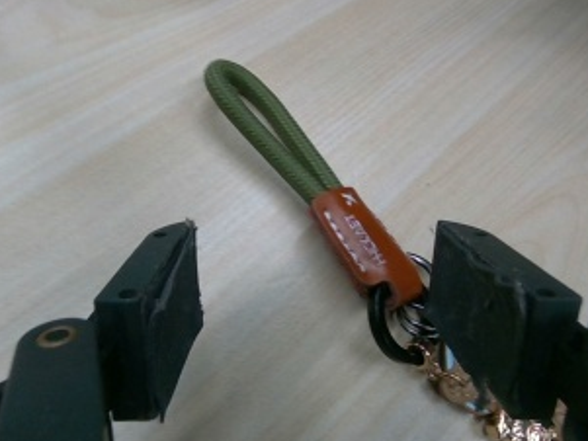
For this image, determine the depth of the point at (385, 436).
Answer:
Depth: 12.8 centimetres.
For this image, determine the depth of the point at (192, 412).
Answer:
Depth: 12.2 centimetres.
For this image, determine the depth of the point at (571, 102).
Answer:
Depth: 20.0 centimetres.
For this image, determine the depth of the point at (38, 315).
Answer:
Depth: 12.6 centimetres.
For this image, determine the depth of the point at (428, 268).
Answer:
Depth: 14.4 centimetres.
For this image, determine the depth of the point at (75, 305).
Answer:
Depth: 12.9 centimetres.
